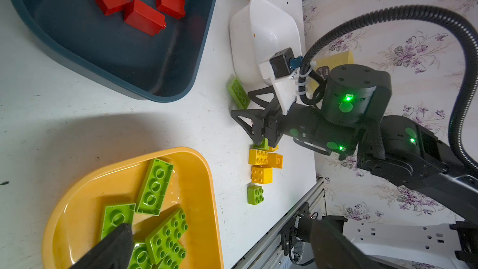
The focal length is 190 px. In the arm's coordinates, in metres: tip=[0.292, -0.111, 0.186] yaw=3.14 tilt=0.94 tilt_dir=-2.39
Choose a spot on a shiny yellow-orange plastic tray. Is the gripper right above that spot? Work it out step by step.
Shiny yellow-orange plastic tray: at (110, 186)
Where the gripper would land: (114, 186)
Offset right in the picture ≈ -0.004 m
Offset up in the picture ≈ 0.001 m
Picture right, in the arm's axes = (cos(yaw), sin(yaw)) = (cos(3.14), sin(3.14)) = (-1.000, 0.002)
Picture up, in the arm's axes = (-sin(yaw), cos(yaw)) = (-0.002, -1.000)
Move = offset right × picture right + offset up × picture up = -0.004 × (-1.000, 0.002) + 0.001 × (-0.002, -1.000) = (0.004, -0.001) m
Target = tip + move = (0.292, -0.111) + (0.004, -0.001) = (0.296, -0.112) m
Length of the move = √(0.004² + (-0.001)²) = 0.004 m
Lined up (within 0.02 m)? 0.004 < 0.02, so yes
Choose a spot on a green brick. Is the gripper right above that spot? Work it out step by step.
Green brick: at (151, 196)
Where the gripper would land: (114, 186)
Offset right in the picture ≈ 0.043 m
Offset up in the picture ≈ -0.016 m
Picture right, in the arm's axes = (cos(yaw), sin(yaw)) = (cos(3.14), sin(3.14)) = (-1.000, 0.002)
Picture up, in the arm's axes = (-sin(yaw), cos(yaw)) = (-0.002, -1.000)
Move = offset right × picture right + offset up × picture up = 0.043 × (-1.000, 0.002) + (-0.016) × (-0.002, -1.000) = (-0.043, 0.016) m
Target = tip + move = (0.292, -0.111) + (-0.043, 0.016) = (0.249, -0.095) m
Length of the move = √((-0.043)² + 0.016²) = 0.046 m
Lined up (within 0.02 m)? 0.046 ≥ 0.02, so no
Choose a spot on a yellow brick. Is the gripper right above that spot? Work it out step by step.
Yellow brick: at (261, 173)
Where the gripper would land: (114, 186)
Offset right in the picture ≈ 0.287 m
Offset up in the picture ≈ -0.010 m, ignoring height (the point only appears above the landing spot because of the viewpoint)
Picture right, in the arm's axes = (cos(yaw), sin(yaw)) = (cos(3.14), sin(3.14)) = (-1.000, 0.002)
Picture up, in the arm's axes = (-sin(yaw), cos(yaw)) = (-0.002, -1.000)
Move = offset right × picture right + offset up × picture up = 0.287 × (-1.000, 0.002) + (-0.010) × (-0.002, -1.000) = (-0.287, 0.011) m
Target = tip + move = (0.292, -0.111) + (-0.287, 0.011) = (0.005, -0.100) m
Length of the move = √((-0.287)² + 0.011²) = 0.287 m
Lined up (within 0.02 m)? 0.287 ≥ 0.02, so no
